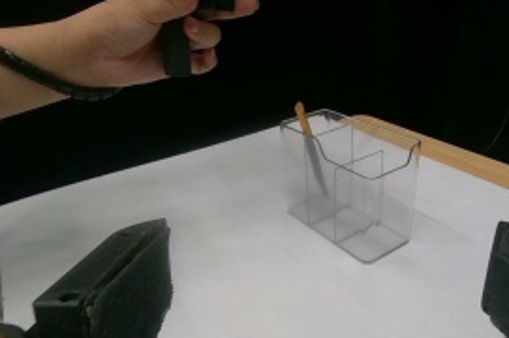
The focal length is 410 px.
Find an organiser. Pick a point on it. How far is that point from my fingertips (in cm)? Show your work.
Where the fingertips would meet: at (319, 248), depth ~ 11.2 cm
Organiser: at (355, 156), depth ~ 39.9 cm
Ahead = object depth - fingertip depth = 39.9 - 11.2 = 28.7 cm
Right of the fingertips ~ 5.9 cm
Down from the fingertips ~ -7.3 cm
Total distance = sqrt(ahead**2 + right**2 + down**2) = sqrt(28.7**2 + 5.9**2 + (-7.3)**2) = 30.2 cm
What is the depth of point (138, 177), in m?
0.556
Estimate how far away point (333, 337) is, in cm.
30.0
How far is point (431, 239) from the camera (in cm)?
39.0
